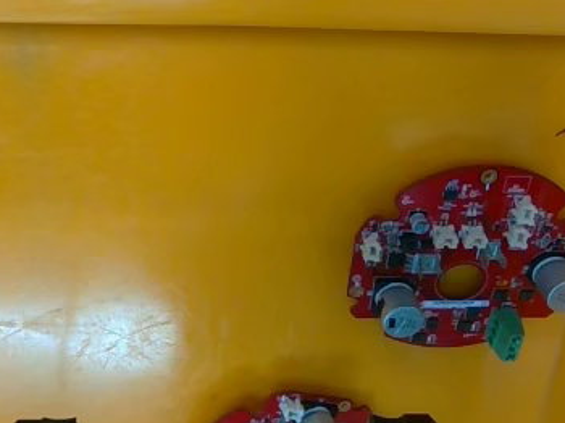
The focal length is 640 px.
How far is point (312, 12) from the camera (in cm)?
16.2
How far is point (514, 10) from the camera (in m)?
0.162
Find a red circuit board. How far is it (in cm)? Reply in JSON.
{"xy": [409, 247], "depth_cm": 24.4}
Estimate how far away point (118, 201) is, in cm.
24.6
